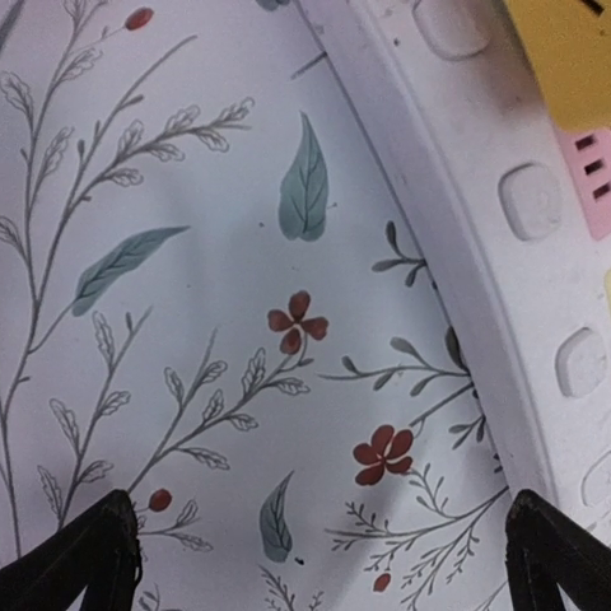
To aim the arm at the floral cloth @ 181,312, jog it 1.3 inches left and 1.6 inches up.
Along the gripper's pointing direction, the floral cloth @ 181,312 lies ahead of the fingertips by 1.1 inches.
